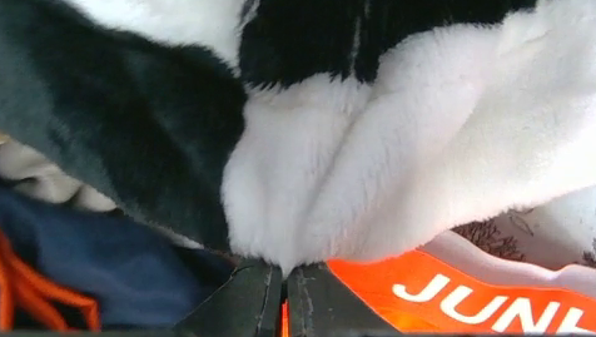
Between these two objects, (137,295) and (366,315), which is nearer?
(366,315)

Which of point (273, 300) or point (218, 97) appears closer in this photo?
point (273, 300)

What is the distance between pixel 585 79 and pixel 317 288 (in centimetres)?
8.8

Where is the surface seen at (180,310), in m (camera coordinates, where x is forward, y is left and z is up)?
(0.234, 0.051, -0.062)

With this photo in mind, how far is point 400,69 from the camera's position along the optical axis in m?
0.131

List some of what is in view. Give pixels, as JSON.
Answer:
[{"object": "waistband", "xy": [555, 331]}]

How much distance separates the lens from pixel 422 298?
0.182 metres

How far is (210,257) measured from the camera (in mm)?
239

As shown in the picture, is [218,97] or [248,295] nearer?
[248,295]

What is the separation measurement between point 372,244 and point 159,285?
0.432 feet

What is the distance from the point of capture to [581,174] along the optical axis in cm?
14.0

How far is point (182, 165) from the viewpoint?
0.457 ft

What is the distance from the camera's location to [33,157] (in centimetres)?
23.3

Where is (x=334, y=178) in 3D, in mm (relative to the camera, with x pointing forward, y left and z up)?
(128, -9, -2)

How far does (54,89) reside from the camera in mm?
139

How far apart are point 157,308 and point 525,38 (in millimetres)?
188

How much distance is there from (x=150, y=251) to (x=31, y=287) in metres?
0.067

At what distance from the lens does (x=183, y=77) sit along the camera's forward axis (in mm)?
137
